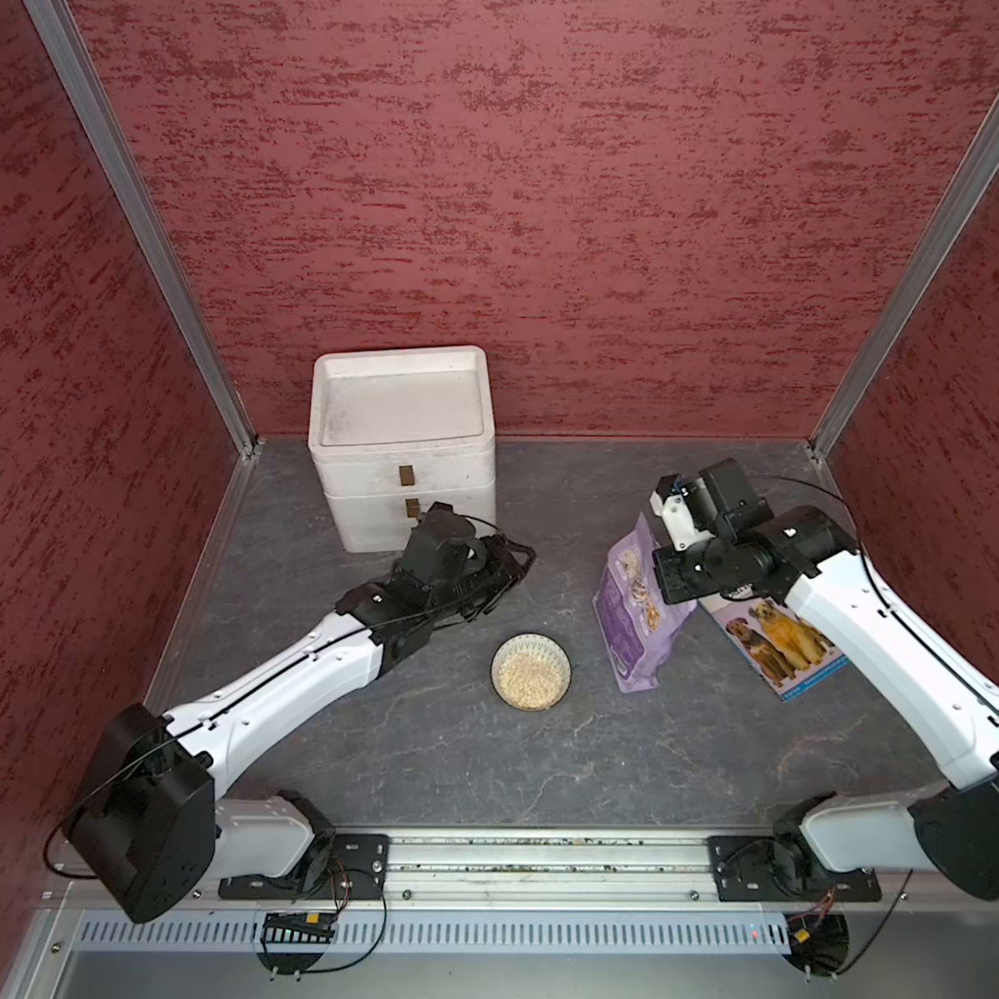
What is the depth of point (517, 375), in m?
1.15
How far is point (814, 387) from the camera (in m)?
1.17
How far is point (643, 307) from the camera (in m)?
1.03
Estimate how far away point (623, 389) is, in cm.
116.6
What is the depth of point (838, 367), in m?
1.13
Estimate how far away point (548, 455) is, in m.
1.22
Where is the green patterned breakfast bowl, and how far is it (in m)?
(529, 671), 0.866 m
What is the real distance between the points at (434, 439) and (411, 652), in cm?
36.9
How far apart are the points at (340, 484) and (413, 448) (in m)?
0.14
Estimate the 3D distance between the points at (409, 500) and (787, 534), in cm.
58.7
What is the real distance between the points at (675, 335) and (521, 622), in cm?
57.1
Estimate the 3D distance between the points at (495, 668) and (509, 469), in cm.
43.8
